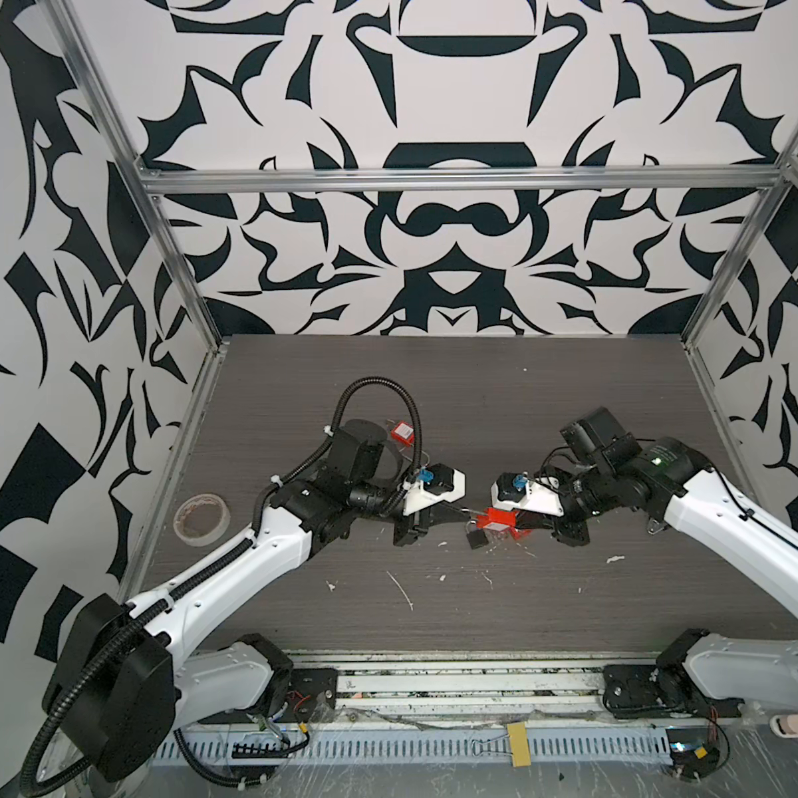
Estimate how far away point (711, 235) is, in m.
1.076
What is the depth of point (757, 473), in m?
1.053
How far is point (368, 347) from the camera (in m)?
1.266
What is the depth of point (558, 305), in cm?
123.0
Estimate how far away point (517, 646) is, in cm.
80.2
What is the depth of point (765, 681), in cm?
53.4
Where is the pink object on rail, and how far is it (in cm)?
(795, 725), 70.2 cm
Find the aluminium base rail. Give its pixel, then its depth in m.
(321, 714), 0.732 m
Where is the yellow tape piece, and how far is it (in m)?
(521, 757), 0.696 m
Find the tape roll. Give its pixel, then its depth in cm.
(225, 515), 92.7 cm
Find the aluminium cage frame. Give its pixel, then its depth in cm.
(781, 173), 93.9 cm
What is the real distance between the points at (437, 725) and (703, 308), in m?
1.042
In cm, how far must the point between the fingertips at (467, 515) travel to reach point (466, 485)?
10.8
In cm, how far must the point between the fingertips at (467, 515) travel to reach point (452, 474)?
12.4
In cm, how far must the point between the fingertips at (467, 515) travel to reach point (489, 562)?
21.0
